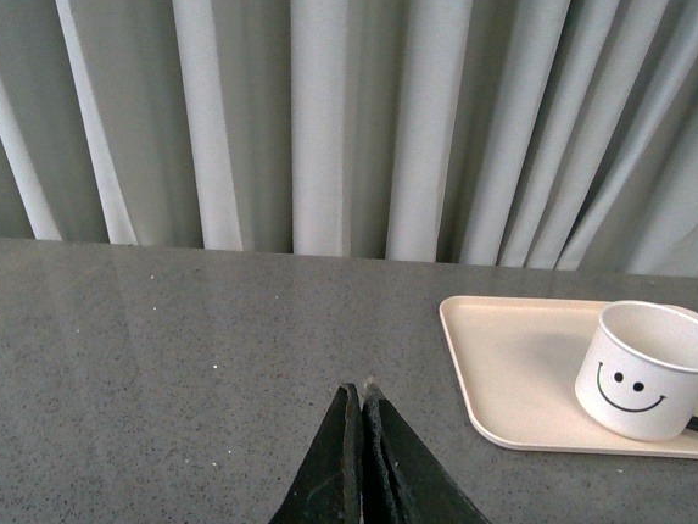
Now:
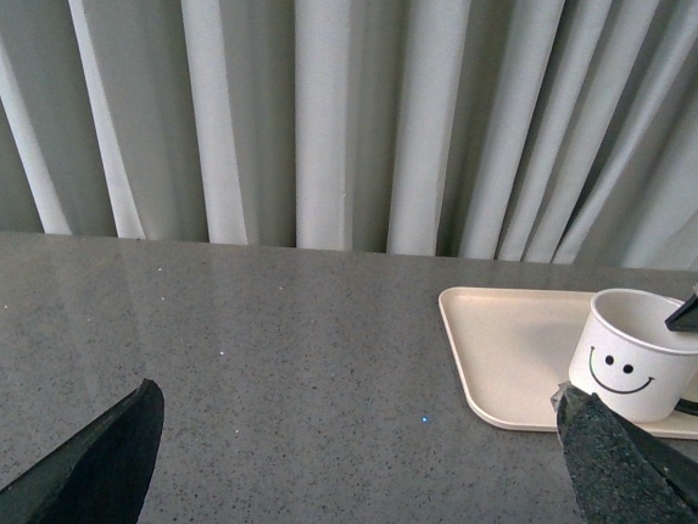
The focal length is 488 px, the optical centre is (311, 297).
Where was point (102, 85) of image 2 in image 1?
[91, 88]
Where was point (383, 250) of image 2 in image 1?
[382, 256]
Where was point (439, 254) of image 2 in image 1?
[439, 260]
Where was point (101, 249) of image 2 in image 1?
[92, 255]
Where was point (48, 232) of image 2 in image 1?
[38, 237]
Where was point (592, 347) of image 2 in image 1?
[600, 363]
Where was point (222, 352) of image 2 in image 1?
[215, 366]
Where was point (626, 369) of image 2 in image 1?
[636, 387]
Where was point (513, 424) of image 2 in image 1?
[518, 444]
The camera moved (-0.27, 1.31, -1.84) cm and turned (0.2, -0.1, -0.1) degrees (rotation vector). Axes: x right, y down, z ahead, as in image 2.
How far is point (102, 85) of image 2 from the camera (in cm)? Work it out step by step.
Match in image 1: (91, 88)
Lens distortion: small
Corrected for the turn = (91, 88) rotated by (-0.2, 0.1, 0.1) degrees = (93, 90)
Parallax in x = 93 - 102 = -9 px, too small to triangulate
Depth by eye ≈ 57.5 cm
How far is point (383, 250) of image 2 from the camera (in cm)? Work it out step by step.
Match in image 1: (382, 256)
Lens distortion: small
Corrected for the turn = (382, 256) rotated by (-0.2, 0.1, 0.1) degrees = (383, 258)
Parallax in y = 258 - 250 = 8 px, too small to triangulate
Depth by eye ≈ 75.7 cm
